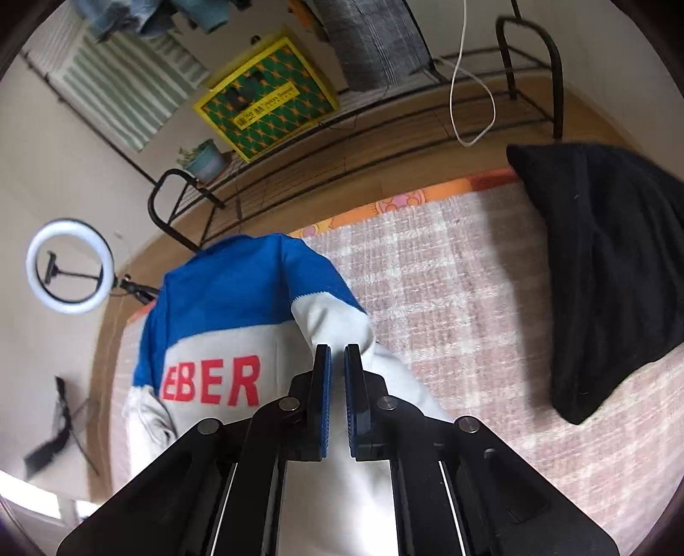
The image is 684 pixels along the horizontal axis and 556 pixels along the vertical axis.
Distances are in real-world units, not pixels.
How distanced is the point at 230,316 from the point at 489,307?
10.15 inches

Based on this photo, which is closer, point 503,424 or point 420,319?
point 503,424

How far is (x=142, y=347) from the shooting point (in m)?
0.326

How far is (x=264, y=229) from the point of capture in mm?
910

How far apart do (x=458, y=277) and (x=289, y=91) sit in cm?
64.4

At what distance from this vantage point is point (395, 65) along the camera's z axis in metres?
0.393

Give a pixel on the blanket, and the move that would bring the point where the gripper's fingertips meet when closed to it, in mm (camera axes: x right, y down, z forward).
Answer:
[470, 300], offset (103, -24, 56)

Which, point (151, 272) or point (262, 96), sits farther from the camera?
point (151, 272)

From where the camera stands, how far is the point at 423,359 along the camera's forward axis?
0.184 metres

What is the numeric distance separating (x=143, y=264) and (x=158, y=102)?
1.369 m

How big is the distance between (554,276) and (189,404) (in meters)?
0.374

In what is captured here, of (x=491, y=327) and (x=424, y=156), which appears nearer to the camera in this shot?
(x=491, y=327)

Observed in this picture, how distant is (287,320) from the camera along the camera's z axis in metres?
0.243

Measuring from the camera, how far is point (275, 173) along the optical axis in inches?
40.95

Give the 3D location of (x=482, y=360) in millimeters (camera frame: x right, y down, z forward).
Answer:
(104, 55, 162)

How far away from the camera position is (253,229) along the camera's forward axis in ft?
3.094

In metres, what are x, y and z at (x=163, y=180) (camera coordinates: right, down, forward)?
(-0.734, -0.437, 0.870)

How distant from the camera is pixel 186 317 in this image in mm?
318
